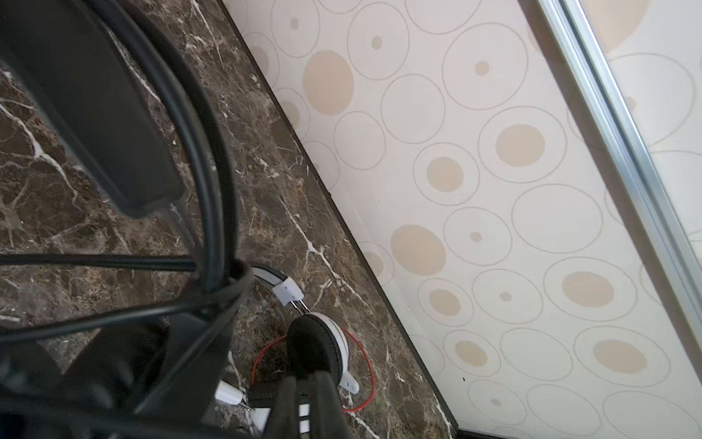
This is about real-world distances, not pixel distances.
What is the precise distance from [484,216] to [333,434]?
539 mm

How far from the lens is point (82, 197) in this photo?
344mm

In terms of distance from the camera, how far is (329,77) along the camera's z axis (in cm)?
57.6

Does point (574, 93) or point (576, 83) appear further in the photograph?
point (574, 93)

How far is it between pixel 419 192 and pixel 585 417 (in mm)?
450

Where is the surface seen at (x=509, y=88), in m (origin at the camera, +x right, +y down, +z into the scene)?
(0.204, -0.163, 0.466)

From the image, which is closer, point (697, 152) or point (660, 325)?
point (697, 152)

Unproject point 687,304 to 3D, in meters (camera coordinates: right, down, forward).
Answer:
(0.389, 0.091, 0.458)

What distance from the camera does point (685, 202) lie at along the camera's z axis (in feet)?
1.45

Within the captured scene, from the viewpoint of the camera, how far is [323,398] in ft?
0.27

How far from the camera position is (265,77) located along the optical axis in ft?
2.06

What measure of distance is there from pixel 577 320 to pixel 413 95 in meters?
0.41

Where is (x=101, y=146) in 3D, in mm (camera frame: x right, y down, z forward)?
(-65, -18, 77)

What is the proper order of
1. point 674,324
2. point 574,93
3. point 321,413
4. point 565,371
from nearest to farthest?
point 321,413, point 574,93, point 674,324, point 565,371

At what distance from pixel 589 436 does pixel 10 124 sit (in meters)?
0.95

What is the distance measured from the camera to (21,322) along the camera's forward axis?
0.29 m

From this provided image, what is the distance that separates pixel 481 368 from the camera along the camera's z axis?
0.71 meters

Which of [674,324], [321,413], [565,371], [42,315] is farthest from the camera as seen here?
[565,371]

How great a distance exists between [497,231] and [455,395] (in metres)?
0.40

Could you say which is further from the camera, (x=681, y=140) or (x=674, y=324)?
(x=674, y=324)

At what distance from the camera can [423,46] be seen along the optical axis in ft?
1.60

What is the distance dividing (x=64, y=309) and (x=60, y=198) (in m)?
0.11

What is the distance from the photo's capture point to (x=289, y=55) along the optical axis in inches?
23.19
